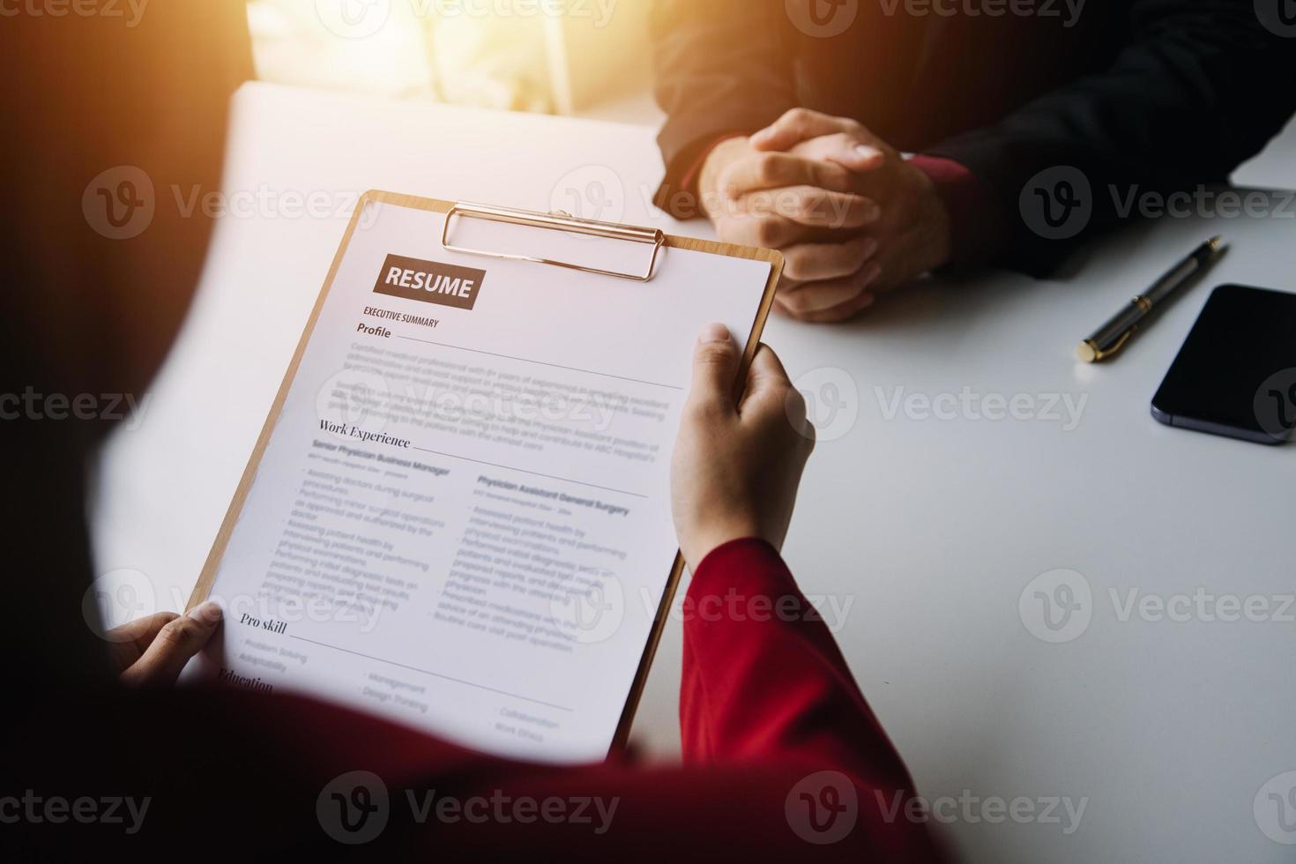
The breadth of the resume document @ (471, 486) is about 8.3 inches.
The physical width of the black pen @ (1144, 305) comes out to 0.5 inches.
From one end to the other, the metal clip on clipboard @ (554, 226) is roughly 4.6 inches.
